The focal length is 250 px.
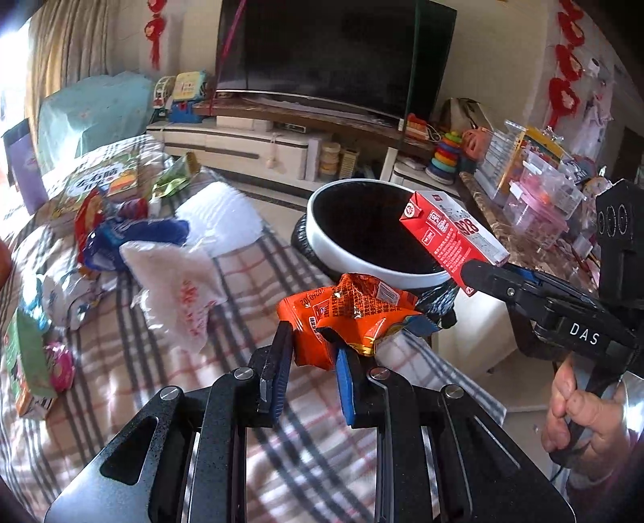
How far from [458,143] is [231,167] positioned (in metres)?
1.137

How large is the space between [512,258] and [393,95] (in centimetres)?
95.0

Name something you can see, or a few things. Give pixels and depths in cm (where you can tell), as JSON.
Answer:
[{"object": "white plastic bag", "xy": [176, 282], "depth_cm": 15.0}, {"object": "round bin", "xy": [362, 262], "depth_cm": 22.0}, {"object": "plaid cloth", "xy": [133, 322], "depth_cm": 16.8}, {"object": "crumpled orange snack wrapper", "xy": [351, 313], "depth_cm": 10.9}, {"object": "white foam net", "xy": [222, 220]}, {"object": "green carton", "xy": [27, 362]}]

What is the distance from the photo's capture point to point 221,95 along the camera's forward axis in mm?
1189

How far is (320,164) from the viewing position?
3.749ft

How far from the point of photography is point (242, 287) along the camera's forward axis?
8.62 inches

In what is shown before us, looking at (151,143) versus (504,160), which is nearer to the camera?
(151,143)

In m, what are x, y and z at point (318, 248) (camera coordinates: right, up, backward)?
(0.008, 0.016, -0.258)

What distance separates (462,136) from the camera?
87.9cm

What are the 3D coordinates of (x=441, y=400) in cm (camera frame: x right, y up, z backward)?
(4.2, -4.4, -6.3)

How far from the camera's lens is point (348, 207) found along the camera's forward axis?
36.2 cm

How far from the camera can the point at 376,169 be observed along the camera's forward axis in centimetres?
123.0

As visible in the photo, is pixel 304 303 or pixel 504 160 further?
pixel 504 160

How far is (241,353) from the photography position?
0.174 m

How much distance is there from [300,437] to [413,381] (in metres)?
0.097

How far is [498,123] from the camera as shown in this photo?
0.896 meters

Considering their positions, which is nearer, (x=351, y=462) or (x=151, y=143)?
(x=351, y=462)

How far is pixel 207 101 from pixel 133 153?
103.1 cm
